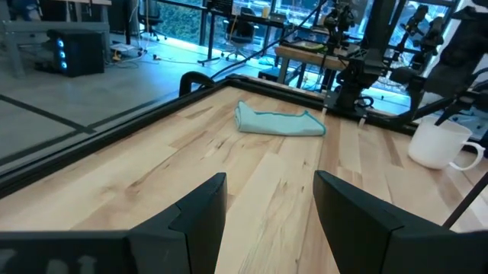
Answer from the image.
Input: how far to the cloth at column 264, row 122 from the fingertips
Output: 17.2 in
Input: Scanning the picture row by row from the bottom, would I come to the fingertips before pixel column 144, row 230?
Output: no
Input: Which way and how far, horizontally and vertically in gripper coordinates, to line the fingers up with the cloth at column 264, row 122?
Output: right by 1.1 in, down by 3.8 in
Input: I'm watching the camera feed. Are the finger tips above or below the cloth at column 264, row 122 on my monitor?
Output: below
